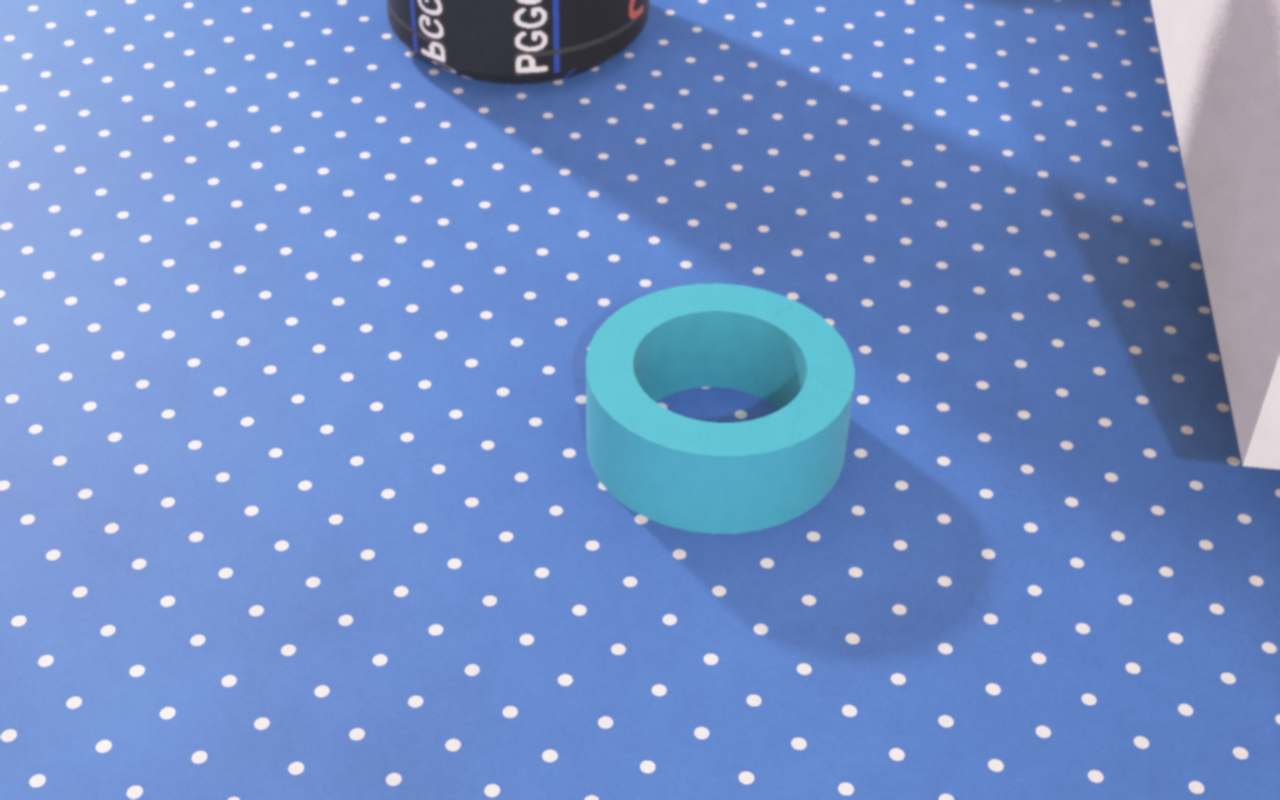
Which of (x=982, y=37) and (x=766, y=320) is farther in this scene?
(x=982, y=37)

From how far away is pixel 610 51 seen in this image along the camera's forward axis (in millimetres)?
430

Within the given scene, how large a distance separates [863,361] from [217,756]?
0.491ft

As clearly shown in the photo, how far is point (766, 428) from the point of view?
30.9 centimetres

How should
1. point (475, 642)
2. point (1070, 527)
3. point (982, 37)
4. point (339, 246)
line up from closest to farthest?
point (475, 642)
point (1070, 527)
point (339, 246)
point (982, 37)

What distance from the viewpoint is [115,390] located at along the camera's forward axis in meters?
0.34

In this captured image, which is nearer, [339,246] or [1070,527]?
[1070,527]

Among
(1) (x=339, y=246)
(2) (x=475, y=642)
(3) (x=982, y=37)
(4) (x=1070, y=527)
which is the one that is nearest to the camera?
(2) (x=475, y=642)

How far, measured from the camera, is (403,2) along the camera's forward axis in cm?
42.5

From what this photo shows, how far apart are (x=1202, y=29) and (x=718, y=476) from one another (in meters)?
0.15

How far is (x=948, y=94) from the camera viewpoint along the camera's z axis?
432 mm

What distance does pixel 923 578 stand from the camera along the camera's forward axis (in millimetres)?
309

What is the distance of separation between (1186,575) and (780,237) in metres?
0.12

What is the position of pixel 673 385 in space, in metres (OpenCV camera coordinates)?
(0.007, -0.003, 0.344)

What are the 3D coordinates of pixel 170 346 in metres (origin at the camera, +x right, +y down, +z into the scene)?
(-0.094, -0.011, 0.353)

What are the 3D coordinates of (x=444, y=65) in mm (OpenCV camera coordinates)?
(-47, -81, 427)

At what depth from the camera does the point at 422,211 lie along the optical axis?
0.39 m

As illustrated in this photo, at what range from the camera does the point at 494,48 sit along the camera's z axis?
1.373 ft

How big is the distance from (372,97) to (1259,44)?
207 mm

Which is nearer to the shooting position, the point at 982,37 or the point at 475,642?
the point at 475,642

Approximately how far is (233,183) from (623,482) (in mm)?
135

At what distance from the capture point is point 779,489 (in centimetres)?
31.2
